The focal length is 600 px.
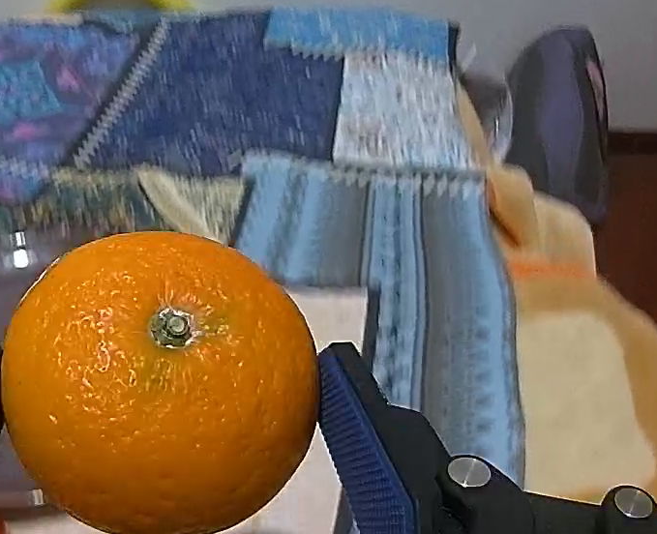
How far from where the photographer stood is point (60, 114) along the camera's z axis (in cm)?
48.6

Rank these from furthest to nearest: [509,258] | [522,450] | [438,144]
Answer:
[438,144] → [509,258] → [522,450]

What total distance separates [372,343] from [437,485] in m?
0.24

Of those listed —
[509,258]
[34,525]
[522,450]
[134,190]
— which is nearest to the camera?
[34,525]

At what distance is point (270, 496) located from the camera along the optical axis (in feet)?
0.35

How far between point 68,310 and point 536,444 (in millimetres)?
251

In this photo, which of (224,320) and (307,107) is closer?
(224,320)

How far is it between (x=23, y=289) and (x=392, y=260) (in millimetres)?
227

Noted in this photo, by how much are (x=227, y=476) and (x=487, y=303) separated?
0.875 feet

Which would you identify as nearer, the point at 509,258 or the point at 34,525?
the point at 34,525

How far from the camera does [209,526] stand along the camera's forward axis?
0.327ft

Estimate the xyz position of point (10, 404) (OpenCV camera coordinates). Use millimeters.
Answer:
(-54, 26, 92)

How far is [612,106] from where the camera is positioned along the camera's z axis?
157.6 cm

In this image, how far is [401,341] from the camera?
321mm

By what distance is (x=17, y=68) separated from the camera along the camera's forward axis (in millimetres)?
508

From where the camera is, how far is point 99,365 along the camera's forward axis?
3.59 inches

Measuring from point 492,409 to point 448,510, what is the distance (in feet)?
0.75

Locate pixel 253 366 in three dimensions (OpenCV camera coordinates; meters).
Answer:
(-0.012, 0.017, 0.100)

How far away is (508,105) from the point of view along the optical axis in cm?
72.8

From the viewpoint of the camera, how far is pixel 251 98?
1.624 feet

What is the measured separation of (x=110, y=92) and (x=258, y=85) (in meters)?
0.14

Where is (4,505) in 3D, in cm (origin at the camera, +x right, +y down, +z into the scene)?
(-13.2, 10.8, 21.7)

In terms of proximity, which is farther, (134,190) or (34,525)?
(134,190)
